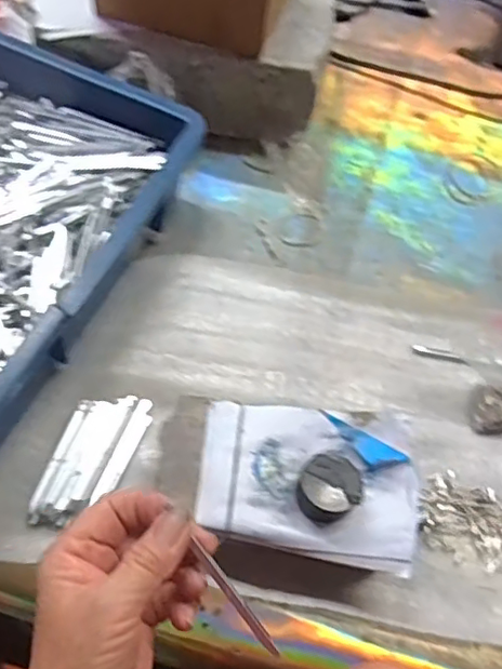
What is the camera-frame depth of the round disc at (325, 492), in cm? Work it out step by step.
Edges: (329, 451), (329, 525)
True size across the line of sight ≈ 4.7 cm
Size in pixels = 525 − 451 = 74 px
Focal length ≈ 640 px
Distance from the camera = focal length × true size ÷ size in pixels = 640 × 4.7 ÷ 74 = 40.6 cm
